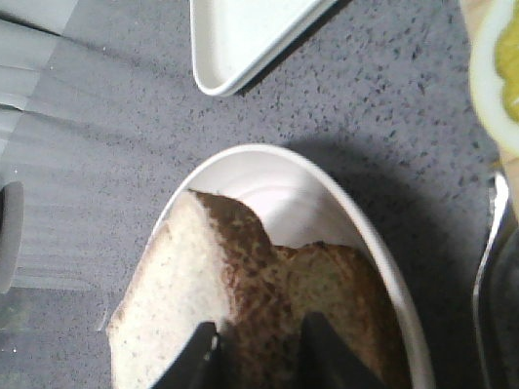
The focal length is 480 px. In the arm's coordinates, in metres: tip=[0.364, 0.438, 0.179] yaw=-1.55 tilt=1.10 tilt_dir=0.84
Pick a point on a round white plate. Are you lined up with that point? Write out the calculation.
Round white plate: pixel (301, 207)
Spot straight below the gripper: (386, 355)
Gap right in the picture ≈ -0.041 m
Gap up in the picture ≈ 0.058 m
Picture right, in the arm's axes = (cos(yaw), sin(yaw)) = (cos(-1.55), sin(-1.55)) = (0.021, -1.000)
Picture up, in the arm's axes = (-sin(yaw), cos(yaw)) = (1.000, 0.021)
Move = gap right · picture right + gap up · picture up = -0.041 · (0.021, -1.000) + 0.058 · (1.000, 0.021) = (0.057, 0.042) m
New position = tip + move = (0.364, 0.438) + (0.057, 0.042) = (0.421, 0.480) m
Distance to move = √(0.057² + 0.042²) = 0.071 m
Lined up (within 0.02 m)? 0.071 ≥ 0.02, so no
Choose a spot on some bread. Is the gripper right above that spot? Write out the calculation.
Bread: pixel (211, 265)
Spot straight below the gripper: (386, 355)
Gap right in the picture ≈ -0.016 m
Gap up in the picture ≈ 0.023 m
Picture right, in the arm's axes = (cos(yaw), sin(yaw)) = (cos(-1.55), sin(-1.55)) = (0.021, -1.000)
Picture up, in the arm's axes = (-sin(yaw), cos(yaw)) = (1.000, 0.021)
Move = gap right · picture right + gap up · picture up = -0.016 · (0.021, -1.000) + 0.023 · (1.000, 0.021) = (0.023, 0.016) m
New position = tip + move = (0.364, 0.438) + (0.023, 0.016) = (0.387, 0.454) m
Distance to move = √(0.023² + 0.016²) = 0.028 m
Lined up (within 0.02 m)? 0.028 ≥ 0.02, so no
